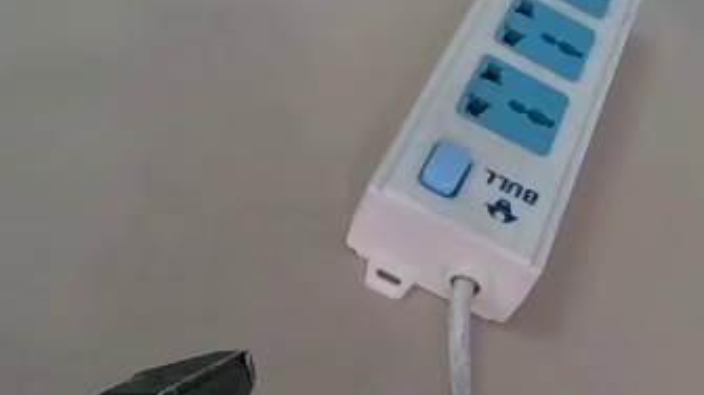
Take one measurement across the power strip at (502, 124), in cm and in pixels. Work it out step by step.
True size ≈ 5.4 cm
Endpoints: (425, 86), (581, 164)
Apparent size = sqrt((581 - 425)^2 + (164 - 86)^2) = 174 px
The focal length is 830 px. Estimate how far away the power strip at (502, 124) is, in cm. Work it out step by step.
Distance = focal length * true size / apparent size = 830 * 5.4 / 174 = 25.8 cm
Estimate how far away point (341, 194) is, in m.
0.272
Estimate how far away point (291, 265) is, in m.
0.255
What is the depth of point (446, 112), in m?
0.249
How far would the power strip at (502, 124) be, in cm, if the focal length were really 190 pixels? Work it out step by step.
Distance = focal length * true size / apparent size = 190 * 5.4 / 174 = 5.9 cm
